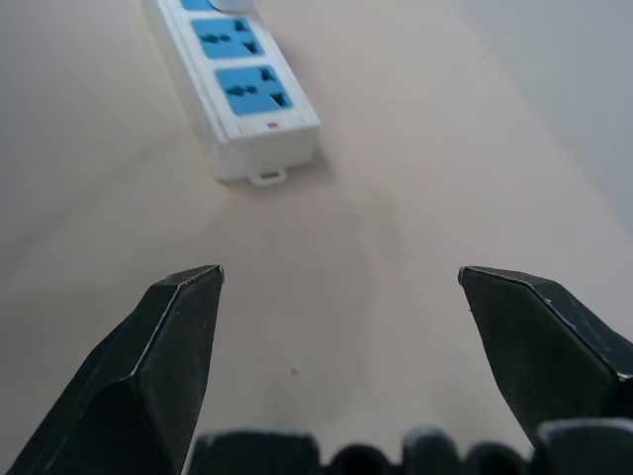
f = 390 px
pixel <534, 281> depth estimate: 3.1 inches.
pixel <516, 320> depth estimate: 3.1 inches.
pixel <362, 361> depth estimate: 6.9 inches.
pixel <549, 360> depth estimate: 2.7 inches.
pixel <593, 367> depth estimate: 2.4 inches.
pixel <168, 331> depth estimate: 2.7 inches.
